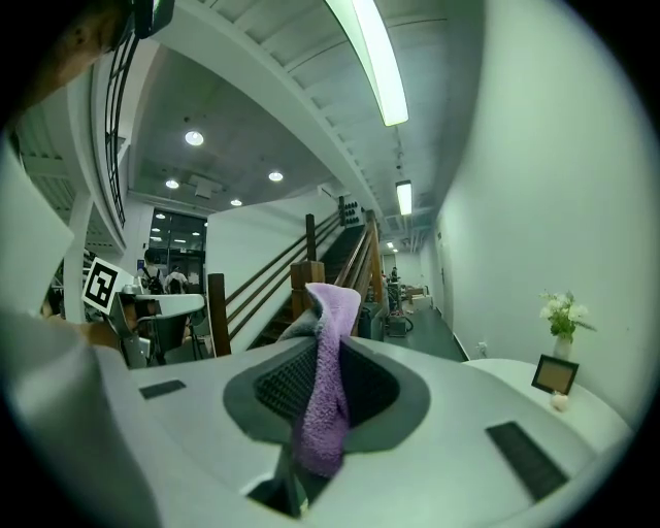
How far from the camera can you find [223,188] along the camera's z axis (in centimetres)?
498.4

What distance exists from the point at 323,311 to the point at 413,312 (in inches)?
176.15

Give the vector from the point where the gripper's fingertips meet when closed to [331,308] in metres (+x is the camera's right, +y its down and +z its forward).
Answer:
(0.009, -0.019, 0.003)

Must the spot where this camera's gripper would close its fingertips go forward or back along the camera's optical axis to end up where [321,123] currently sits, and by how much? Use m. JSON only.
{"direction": "forward", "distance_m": 0.924}

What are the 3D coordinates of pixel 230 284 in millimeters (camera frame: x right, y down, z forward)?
(-1268, 288, 1795)

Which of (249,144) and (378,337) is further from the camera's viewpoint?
(249,144)

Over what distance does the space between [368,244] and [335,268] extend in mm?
986

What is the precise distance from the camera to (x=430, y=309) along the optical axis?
373.1cm

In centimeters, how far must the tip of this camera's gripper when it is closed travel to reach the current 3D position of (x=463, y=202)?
202.6

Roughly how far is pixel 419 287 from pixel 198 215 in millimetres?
9334

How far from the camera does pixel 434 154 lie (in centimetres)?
151.3

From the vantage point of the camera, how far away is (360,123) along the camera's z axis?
1194mm

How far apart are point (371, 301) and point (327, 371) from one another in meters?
2.760

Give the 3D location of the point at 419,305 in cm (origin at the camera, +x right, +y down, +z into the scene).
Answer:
(284.2, 139.6, 443.6)

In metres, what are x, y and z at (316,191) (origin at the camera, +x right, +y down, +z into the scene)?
(-0.529, -2.809, 5.883)

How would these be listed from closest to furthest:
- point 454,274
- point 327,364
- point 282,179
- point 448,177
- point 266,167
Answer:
point 327,364 < point 448,177 < point 454,274 < point 266,167 < point 282,179

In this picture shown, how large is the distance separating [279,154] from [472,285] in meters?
5.342

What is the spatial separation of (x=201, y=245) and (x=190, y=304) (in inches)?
299.29

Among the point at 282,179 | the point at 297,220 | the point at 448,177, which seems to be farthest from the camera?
the point at 282,179

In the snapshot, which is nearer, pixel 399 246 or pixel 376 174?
pixel 376 174

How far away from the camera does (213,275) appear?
1551mm

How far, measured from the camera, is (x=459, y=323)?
1.773 metres

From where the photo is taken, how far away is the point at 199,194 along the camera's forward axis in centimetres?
447.9

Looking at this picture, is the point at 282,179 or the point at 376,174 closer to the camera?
the point at 376,174

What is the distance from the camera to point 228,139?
10.257 feet

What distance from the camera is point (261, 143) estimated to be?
137.96 inches

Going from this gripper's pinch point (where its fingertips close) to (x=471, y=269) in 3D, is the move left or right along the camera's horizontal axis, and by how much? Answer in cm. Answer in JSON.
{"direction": "right", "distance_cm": 156.7}
